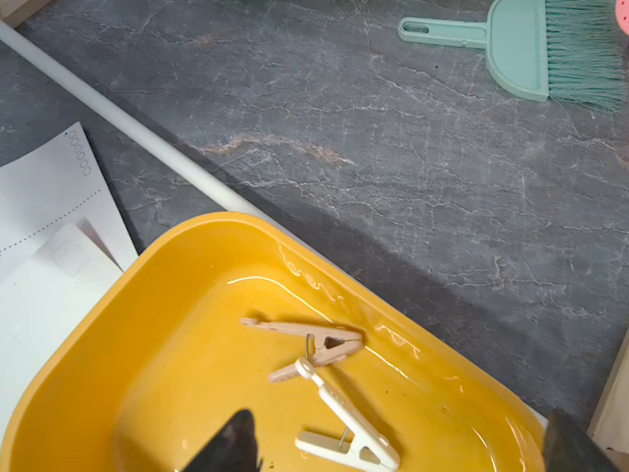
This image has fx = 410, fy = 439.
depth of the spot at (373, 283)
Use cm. 28.6 centimeters
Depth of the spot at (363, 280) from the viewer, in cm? 28.8 centimeters
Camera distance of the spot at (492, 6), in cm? 33.8 centimeters
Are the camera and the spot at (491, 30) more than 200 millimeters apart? yes
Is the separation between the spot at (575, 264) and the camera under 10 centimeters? no
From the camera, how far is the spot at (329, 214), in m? 0.310 meters
